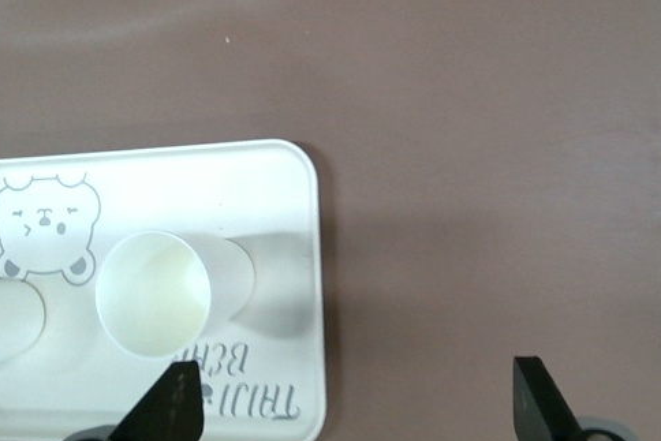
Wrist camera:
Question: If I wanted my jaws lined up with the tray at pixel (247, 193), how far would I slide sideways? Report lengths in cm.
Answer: left by 9.4 cm

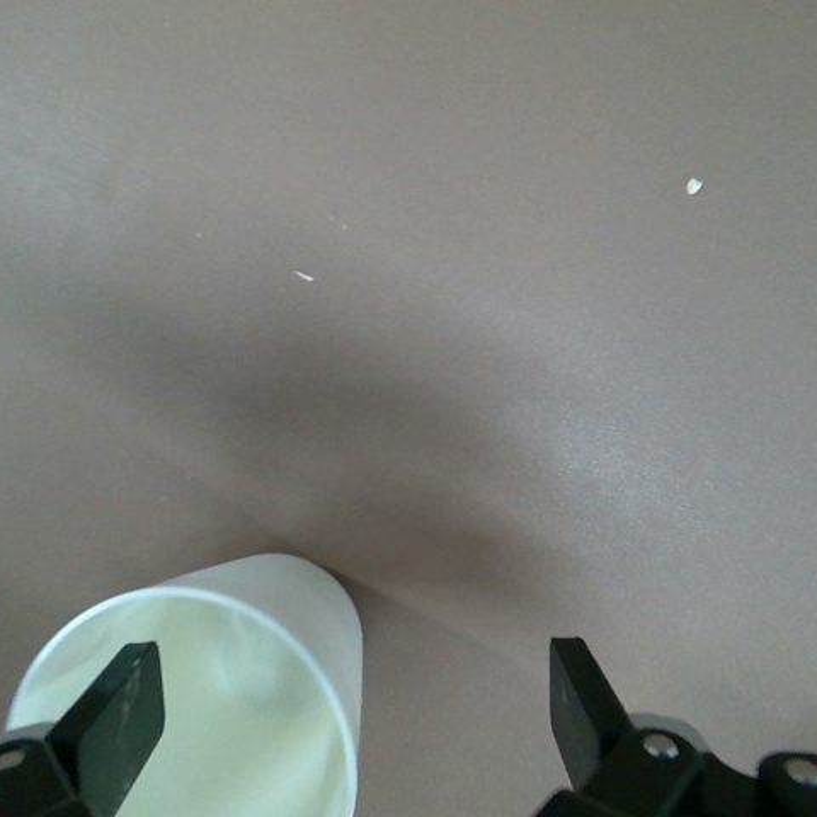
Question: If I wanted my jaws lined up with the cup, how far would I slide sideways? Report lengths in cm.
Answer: left by 2.4 cm

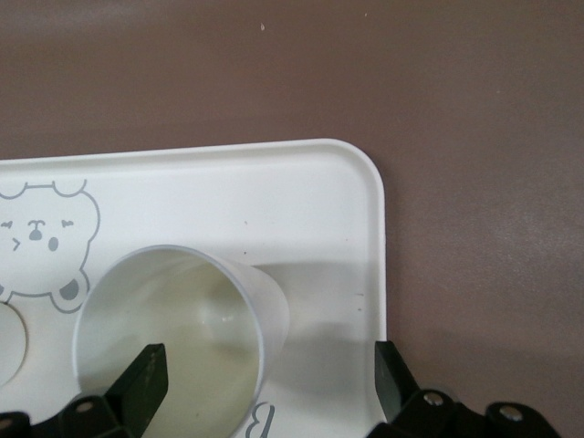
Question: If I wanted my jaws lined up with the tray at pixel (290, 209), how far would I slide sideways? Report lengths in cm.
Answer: right by 0.9 cm

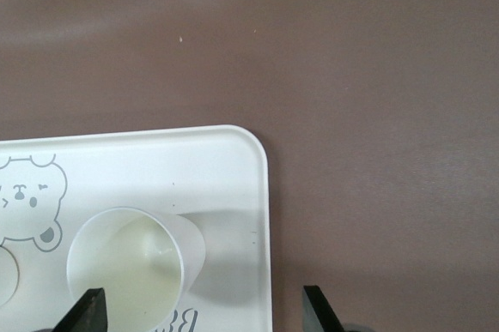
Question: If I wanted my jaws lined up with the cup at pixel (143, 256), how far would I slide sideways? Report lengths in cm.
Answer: left by 5.9 cm

